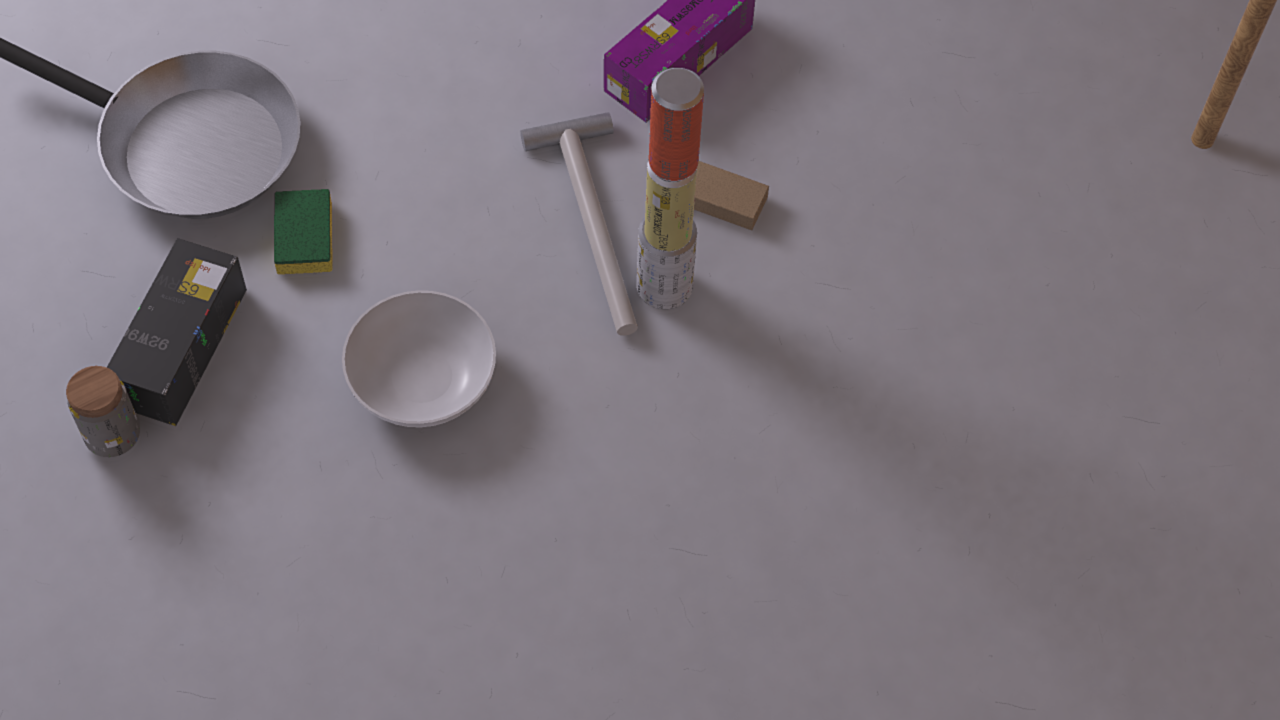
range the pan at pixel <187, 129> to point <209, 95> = 0.06 meters
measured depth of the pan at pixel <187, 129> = 2.54 meters
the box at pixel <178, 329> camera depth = 2.32 meters
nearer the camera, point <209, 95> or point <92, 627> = point <92, 627>
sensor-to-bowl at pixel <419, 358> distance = 2.39 meters
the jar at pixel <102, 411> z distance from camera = 2.23 meters
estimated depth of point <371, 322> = 2.37 meters
